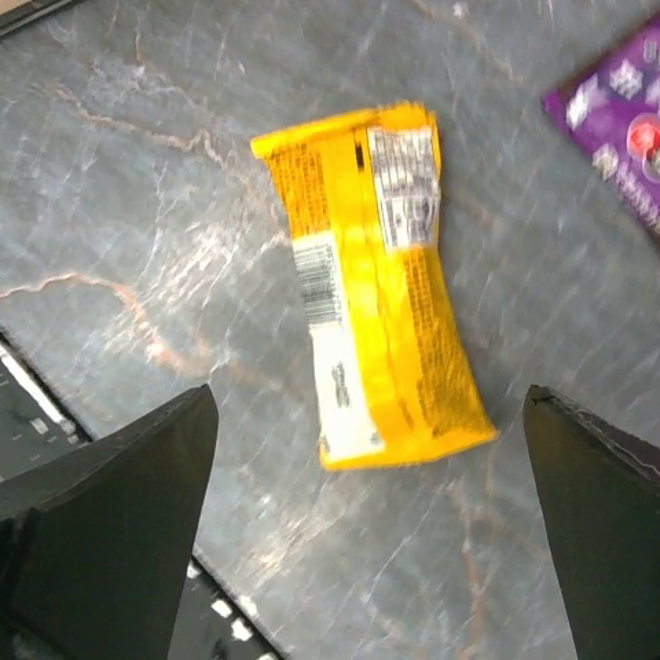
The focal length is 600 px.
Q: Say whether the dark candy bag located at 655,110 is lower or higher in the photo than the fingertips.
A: higher
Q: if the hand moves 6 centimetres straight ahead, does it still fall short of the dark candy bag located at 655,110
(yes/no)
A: yes
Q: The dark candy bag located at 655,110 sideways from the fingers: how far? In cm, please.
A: right by 9.4 centimetres
